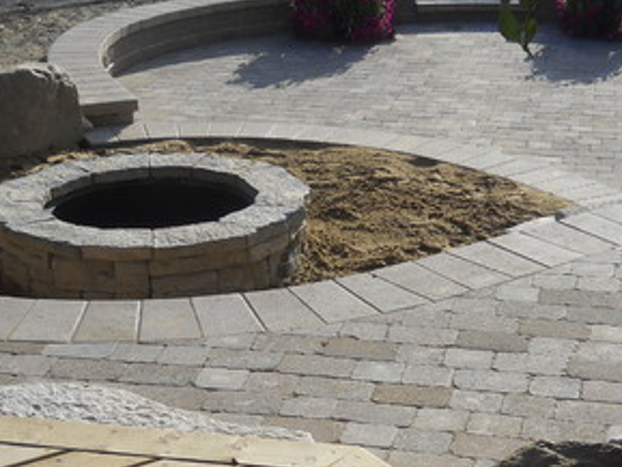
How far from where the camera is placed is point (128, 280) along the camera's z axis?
655 centimetres

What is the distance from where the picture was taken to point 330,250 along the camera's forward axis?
294 inches

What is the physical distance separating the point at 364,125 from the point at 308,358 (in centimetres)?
473

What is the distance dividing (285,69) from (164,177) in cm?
416

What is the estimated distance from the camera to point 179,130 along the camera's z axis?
947 centimetres

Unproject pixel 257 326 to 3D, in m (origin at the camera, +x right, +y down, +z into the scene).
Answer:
(-0.23, 0.40, 5.72)

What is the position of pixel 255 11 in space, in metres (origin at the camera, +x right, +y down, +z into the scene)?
(-0.54, -2.15, 12.93)

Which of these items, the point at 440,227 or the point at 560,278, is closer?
the point at 560,278

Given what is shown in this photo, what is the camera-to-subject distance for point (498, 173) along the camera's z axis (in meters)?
8.50

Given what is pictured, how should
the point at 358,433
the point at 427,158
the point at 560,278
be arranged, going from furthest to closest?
1. the point at 427,158
2. the point at 560,278
3. the point at 358,433

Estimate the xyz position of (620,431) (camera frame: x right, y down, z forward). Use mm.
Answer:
(1126, 719, 4749)

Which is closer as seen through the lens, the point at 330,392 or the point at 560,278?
the point at 330,392

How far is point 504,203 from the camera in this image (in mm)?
7966

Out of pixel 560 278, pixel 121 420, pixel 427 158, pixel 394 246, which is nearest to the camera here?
pixel 121 420

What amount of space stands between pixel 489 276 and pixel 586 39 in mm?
7159

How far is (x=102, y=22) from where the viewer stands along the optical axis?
1199cm

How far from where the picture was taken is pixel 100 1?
1353 centimetres

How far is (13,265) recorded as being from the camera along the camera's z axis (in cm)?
685

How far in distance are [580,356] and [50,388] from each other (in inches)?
88.9

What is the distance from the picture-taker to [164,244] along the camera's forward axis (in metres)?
6.45

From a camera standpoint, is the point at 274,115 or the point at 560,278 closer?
the point at 560,278

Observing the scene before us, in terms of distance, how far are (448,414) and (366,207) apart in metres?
3.21

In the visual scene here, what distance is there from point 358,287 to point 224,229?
0.90 meters
